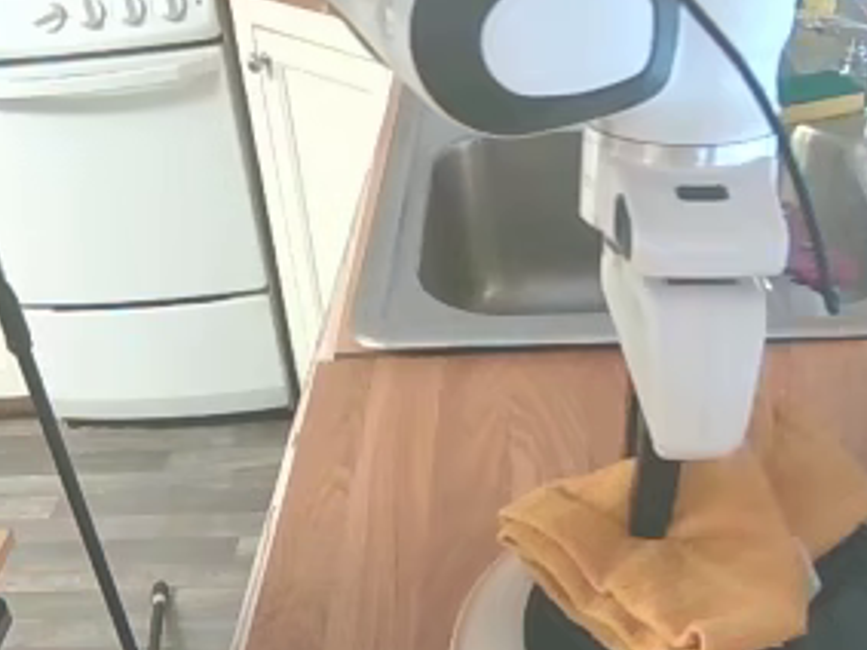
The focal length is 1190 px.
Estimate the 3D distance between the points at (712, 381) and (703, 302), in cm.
3.3
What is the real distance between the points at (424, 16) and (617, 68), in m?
0.079
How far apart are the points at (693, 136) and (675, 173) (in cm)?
1.7
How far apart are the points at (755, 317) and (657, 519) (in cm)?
17.4
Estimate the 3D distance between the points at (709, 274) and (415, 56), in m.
0.148
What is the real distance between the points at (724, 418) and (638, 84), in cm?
14.3
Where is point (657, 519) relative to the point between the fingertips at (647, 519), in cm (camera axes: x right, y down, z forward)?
0.2, -0.2, -1.3
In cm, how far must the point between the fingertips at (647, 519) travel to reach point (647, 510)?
1.9
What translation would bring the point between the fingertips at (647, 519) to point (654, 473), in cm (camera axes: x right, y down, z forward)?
-0.4, -2.8, -3.2
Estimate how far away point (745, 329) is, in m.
0.486
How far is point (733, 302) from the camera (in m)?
0.487
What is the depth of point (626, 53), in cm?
46.4
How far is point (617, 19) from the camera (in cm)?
45.8
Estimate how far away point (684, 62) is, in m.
0.490
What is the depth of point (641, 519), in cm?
62.5
